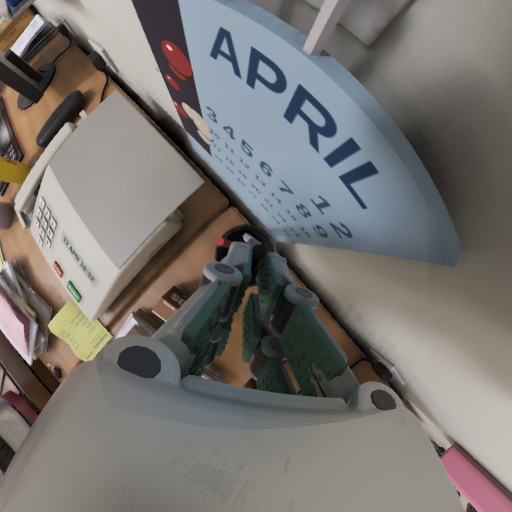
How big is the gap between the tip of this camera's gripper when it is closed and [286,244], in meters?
0.250

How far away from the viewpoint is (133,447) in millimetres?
17

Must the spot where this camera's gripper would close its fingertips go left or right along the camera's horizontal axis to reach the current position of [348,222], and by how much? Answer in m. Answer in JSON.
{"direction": "right", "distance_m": 0.040}

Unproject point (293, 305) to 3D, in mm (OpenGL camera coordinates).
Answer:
(15, -20, -85)

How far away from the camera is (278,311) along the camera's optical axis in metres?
0.091

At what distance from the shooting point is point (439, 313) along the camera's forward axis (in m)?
0.092

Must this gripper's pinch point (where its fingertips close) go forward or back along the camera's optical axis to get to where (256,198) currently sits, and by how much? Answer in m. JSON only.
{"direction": "forward", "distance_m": 0.050}

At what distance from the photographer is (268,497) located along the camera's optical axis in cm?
1.6

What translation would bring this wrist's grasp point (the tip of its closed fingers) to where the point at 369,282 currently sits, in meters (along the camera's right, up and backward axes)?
(0.099, 0.002, -0.037)

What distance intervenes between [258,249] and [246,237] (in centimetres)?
8.8

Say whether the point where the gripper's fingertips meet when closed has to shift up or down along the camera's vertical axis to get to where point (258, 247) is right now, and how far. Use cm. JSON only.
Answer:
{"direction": "up", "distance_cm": 2.9}

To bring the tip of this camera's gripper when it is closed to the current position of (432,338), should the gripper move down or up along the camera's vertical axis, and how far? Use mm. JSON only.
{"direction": "down", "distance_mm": 37}

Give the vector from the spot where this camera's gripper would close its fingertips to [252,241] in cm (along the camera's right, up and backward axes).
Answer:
(0.3, 3.4, -2.8)

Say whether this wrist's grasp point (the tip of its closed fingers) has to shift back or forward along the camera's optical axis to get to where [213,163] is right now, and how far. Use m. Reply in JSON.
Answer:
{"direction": "forward", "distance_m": 0.080}

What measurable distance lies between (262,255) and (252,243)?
0.68 inches

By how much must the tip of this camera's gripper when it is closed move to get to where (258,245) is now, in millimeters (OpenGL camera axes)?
(7, 30, -6)

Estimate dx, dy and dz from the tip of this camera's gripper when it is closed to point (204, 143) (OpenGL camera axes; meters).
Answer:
(-0.038, 0.119, -0.040)

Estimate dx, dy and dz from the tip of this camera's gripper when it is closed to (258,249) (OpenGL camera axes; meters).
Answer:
(0.007, 0.027, -0.006)

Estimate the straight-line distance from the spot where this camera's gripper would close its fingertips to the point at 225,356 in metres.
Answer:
0.328

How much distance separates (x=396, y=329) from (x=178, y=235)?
1.153 ft
